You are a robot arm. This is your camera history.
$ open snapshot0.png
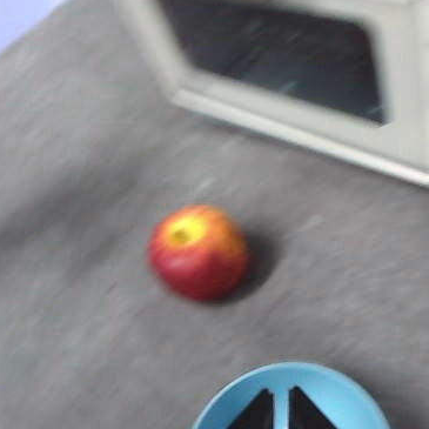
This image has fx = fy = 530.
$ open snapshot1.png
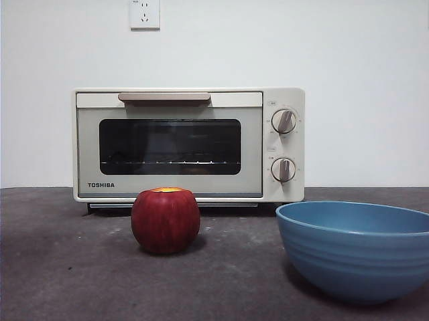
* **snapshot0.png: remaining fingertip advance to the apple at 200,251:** 26.7 cm.
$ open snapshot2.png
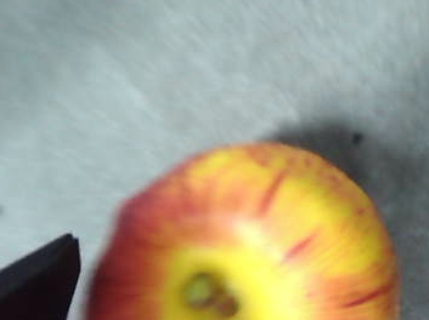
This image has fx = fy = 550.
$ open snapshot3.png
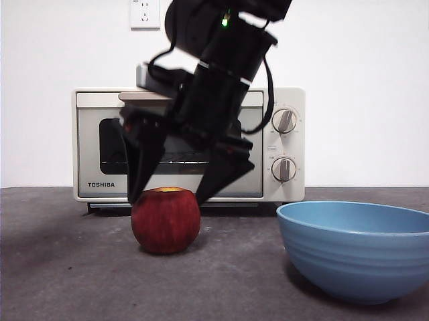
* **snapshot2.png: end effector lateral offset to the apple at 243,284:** Left by 0.6 cm.
